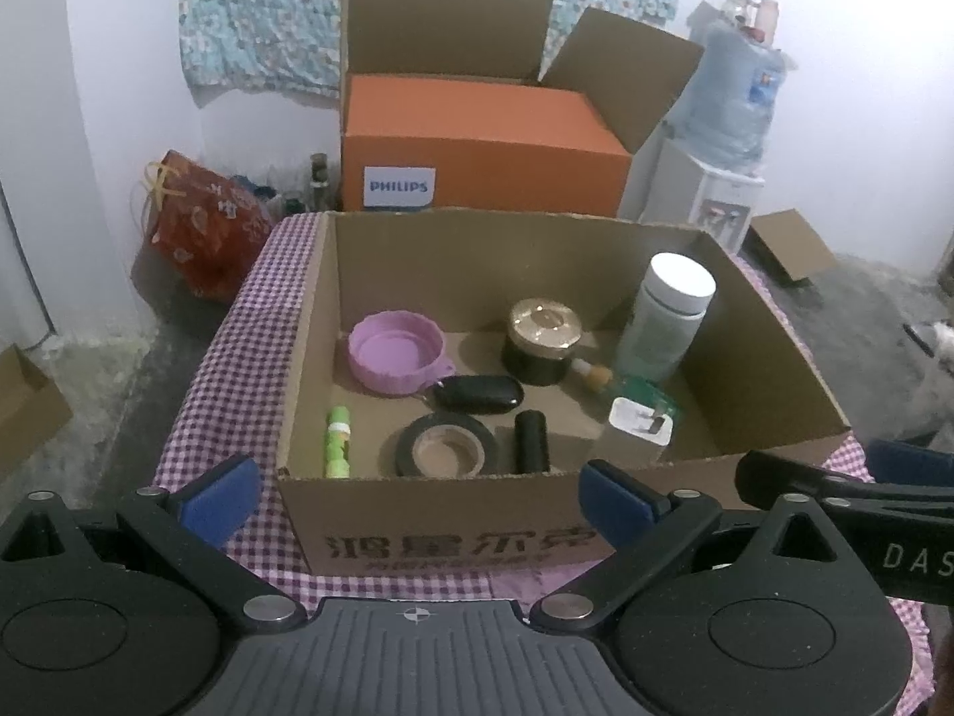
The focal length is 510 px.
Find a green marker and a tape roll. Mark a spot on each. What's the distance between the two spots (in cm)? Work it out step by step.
Green marker: pixel (337, 442), depth ≈ 31.4 cm
Tape roll: pixel (437, 445), depth ≈ 32.8 cm
Offset in the image plane ≈ 6.4 cm
Depth offset = 32.8 - 31.4 = 1.4 cm
Straight-line distance = sqrt(offset in the image plane^2 + depth offset^2) = sqrt(6.4^2 + 1.4^2) = 6.6 cm
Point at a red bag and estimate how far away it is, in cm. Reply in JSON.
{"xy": [210, 227], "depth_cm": 94.5}
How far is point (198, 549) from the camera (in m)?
0.07
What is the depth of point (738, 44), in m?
0.98
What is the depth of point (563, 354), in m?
0.36
